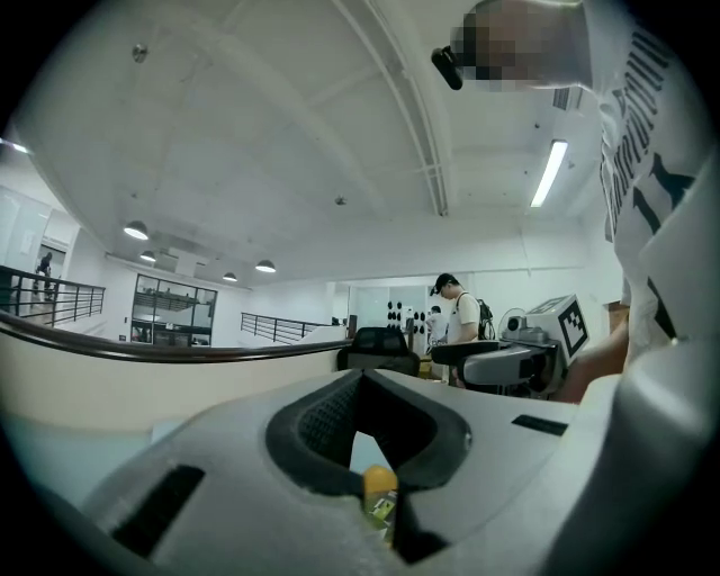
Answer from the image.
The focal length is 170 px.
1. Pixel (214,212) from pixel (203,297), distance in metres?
About 3.95 meters.
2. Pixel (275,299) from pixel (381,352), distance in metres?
About 5.57 meters.
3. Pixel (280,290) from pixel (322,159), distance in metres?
About 4.48 meters.
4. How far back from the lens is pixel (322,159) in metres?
About 2.39 meters.
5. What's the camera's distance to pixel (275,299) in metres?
About 5.66 meters.
